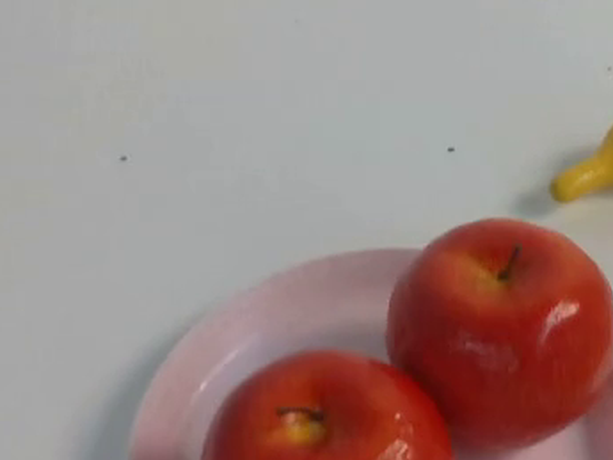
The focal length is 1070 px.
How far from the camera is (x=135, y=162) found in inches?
20.58

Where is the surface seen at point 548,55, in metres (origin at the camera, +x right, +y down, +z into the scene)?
(0.121, -0.087, 0.544)

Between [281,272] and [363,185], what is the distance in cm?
7.7

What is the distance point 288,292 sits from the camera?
0.437 m

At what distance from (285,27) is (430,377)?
0.940 feet

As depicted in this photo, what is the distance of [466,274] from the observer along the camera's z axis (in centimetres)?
35.2

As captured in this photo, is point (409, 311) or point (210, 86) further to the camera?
point (210, 86)

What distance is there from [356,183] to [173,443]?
0.513 ft

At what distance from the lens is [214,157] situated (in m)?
0.519

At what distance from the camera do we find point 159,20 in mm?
599

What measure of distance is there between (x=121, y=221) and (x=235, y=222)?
2.04 inches

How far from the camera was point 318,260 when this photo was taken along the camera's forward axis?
17.31 inches

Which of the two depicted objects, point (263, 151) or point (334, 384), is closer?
point (334, 384)

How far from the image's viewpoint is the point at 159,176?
51.4cm

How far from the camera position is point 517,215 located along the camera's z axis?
471mm

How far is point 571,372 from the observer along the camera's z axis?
338 mm

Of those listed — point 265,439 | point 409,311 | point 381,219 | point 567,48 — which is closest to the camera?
point 265,439

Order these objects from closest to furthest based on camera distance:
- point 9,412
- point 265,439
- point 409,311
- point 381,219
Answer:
1. point 265,439
2. point 409,311
3. point 9,412
4. point 381,219

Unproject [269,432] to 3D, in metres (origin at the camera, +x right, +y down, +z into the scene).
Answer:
(-0.011, 0.060, 0.319)

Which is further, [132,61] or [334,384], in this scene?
[132,61]

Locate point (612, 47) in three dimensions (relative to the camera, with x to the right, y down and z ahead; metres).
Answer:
(0.153, -0.091, 0.543)

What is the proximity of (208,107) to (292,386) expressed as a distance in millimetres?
245
